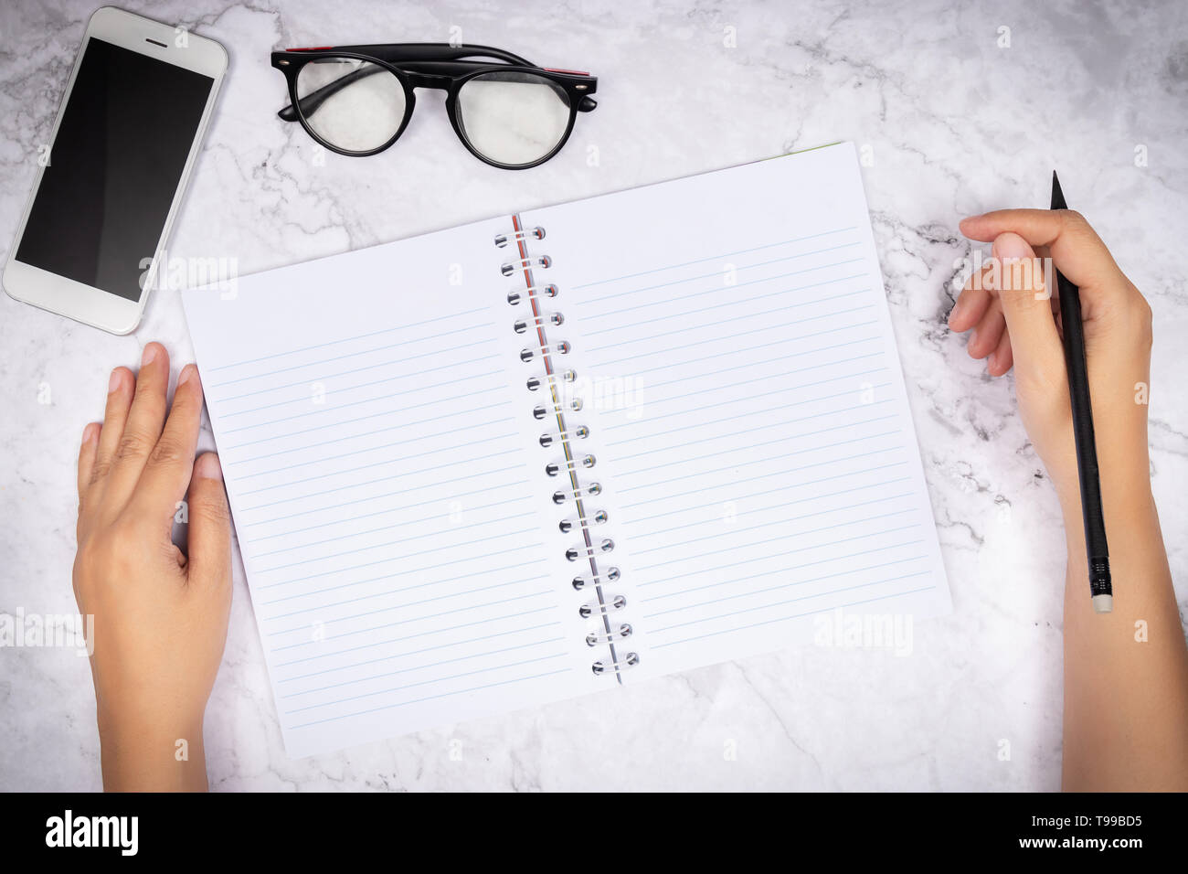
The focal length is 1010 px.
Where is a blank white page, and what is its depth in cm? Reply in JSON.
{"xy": [388, 490], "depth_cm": 45.7}
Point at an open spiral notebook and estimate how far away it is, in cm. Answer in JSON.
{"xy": [565, 447], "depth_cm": 45.6}
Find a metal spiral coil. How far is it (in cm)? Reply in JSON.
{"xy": [566, 443], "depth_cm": 45.6}
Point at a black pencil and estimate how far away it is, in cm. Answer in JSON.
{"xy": [1084, 431], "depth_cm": 40.6}
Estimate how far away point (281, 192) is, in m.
0.460
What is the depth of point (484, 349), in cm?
45.7
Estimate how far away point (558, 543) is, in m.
0.456
